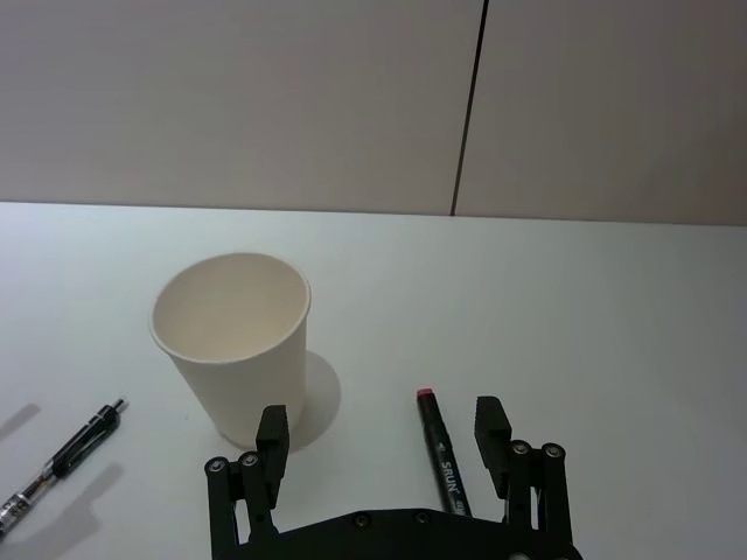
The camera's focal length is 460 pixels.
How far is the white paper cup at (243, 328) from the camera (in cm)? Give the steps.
Physical span ≈ 12.3 cm
Opposite edges: (197, 263), (302, 412)
Span in pixels = √((302 − 197)² + (412 − 263)²) = 182 px
Depth = focal length × physical span / span in pixels = 460 × 12.3 / 182 = 31.1 cm
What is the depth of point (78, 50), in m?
0.41
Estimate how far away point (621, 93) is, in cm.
41.8
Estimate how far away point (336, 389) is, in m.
0.36
